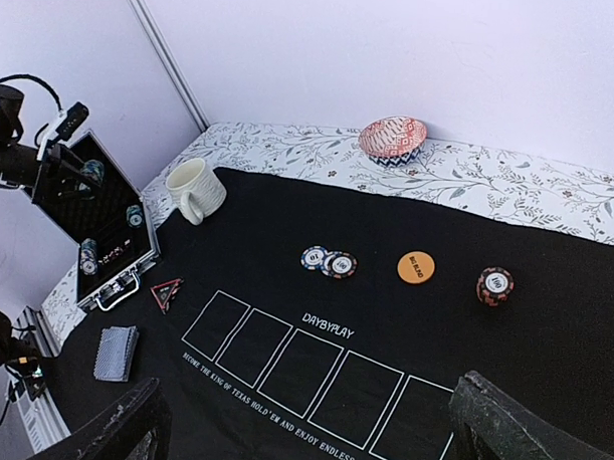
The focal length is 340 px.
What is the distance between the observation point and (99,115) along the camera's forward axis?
724mm

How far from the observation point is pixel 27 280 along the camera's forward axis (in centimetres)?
66.0

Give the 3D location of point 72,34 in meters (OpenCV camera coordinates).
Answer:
(-0.563, -0.467, 0.595)

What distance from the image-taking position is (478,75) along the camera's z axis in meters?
0.446

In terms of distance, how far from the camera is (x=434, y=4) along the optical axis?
15.77 inches

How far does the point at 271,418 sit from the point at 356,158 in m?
0.461

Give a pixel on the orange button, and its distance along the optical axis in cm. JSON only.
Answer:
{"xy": [415, 267], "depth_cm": 42.4}

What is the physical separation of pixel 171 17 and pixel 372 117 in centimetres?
56.5

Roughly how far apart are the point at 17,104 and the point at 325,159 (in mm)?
531

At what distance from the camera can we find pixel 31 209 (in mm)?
642

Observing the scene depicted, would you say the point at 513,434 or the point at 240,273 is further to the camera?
the point at 240,273

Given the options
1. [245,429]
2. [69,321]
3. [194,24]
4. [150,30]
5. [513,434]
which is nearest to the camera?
[513,434]

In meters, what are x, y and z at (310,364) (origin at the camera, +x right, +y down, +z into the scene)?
(0.004, 0.158, 0.383)

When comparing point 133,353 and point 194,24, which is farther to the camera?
point 194,24

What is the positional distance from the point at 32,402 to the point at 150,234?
0.425 meters

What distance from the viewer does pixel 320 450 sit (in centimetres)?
30.9

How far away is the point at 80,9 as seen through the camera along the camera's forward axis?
586mm

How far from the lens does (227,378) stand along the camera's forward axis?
401 mm
